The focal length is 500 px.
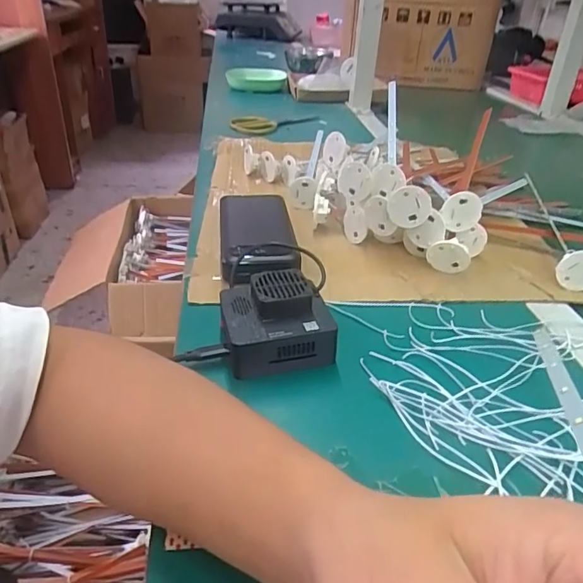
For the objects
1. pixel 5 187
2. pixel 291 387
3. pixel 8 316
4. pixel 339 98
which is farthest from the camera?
pixel 5 187

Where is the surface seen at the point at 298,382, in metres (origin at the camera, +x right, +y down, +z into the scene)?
(0.005, 0.065, 0.356)

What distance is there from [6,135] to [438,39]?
1.879 metres

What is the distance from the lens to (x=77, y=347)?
27.9 cm

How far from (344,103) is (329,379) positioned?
3.126 ft

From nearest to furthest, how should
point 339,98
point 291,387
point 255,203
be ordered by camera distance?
1. point 291,387
2. point 255,203
3. point 339,98

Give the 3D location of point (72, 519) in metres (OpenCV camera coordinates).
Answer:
(-0.419, 0.437, 0.961)

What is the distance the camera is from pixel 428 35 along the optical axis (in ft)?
4.764

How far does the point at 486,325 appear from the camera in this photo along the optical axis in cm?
40.6

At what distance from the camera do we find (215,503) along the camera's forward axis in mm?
199

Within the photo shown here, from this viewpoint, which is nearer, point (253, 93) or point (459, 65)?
point (253, 93)

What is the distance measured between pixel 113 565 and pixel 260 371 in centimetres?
61.1

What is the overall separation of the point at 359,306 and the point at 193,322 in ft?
0.474

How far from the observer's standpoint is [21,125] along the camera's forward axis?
2332 millimetres

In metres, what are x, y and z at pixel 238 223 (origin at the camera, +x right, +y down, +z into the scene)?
(-0.066, -0.084, 0.623)

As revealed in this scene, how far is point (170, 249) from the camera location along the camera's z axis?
150.6cm

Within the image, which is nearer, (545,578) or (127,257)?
(545,578)

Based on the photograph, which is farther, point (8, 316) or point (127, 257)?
point (127, 257)

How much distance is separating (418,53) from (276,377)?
139.7cm

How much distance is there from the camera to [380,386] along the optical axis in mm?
338

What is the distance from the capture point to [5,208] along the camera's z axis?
2.083 meters

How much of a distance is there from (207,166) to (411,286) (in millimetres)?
394

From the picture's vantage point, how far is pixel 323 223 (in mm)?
551
